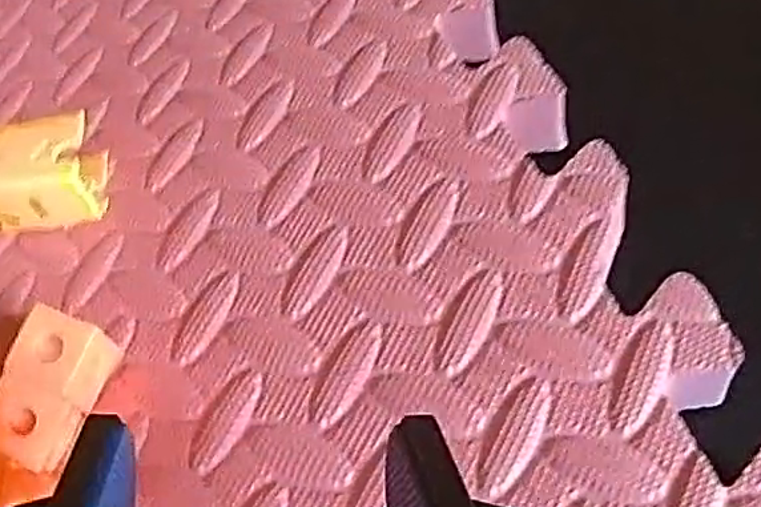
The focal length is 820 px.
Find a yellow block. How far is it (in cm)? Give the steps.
Pixel: (12, 176)
Opposite edges: (6, 123), (17, 232)
Apparent size = sqrt((17 - 6)^2 + (232 - 123)^2) = 110 px
Physical size: about 3.5 cm
Distance = focal length * physical size / apparent size = 820 * 3.5 / 110 = 26.1 cm
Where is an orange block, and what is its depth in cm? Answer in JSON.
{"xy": [25, 422], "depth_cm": 19.1}
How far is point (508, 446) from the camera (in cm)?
16.9
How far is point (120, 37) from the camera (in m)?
0.305
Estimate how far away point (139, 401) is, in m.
0.209
